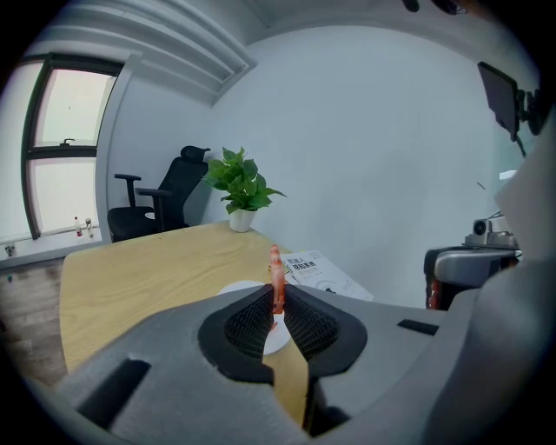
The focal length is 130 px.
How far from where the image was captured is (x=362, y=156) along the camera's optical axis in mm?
577

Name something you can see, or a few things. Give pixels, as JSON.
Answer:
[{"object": "plate", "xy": [241, 287]}]

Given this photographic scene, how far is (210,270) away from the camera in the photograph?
27.9cm

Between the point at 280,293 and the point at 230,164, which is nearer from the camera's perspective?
the point at 280,293

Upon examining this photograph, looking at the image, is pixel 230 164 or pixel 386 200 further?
pixel 386 200

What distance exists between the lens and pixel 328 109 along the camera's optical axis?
0.615 meters

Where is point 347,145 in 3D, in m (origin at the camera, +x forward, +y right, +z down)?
(0.604, 0.376, -0.408)

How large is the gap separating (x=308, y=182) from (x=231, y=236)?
533mm

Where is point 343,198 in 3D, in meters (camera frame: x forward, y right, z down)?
(0.655, 0.349, -0.119)

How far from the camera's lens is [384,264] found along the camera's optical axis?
56.8 cm

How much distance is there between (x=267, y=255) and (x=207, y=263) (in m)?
0.188

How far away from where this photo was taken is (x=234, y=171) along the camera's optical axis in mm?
351

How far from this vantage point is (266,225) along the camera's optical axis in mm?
920

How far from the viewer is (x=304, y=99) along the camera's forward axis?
67.1cm

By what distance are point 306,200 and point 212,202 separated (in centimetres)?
95.7

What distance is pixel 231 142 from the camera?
1026mm

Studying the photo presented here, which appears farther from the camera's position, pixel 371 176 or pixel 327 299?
pixel 371 176

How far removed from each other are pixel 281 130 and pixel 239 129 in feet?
1.457
